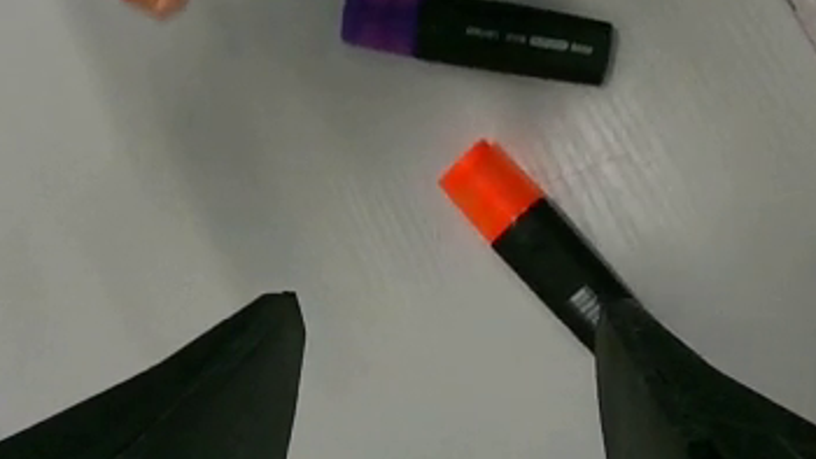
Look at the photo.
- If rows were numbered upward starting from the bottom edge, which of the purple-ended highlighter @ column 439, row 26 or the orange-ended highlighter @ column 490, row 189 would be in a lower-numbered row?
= the orange-ended highlighter
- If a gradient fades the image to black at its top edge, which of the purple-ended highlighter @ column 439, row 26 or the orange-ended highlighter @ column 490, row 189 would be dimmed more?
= the purple-ended highlighter
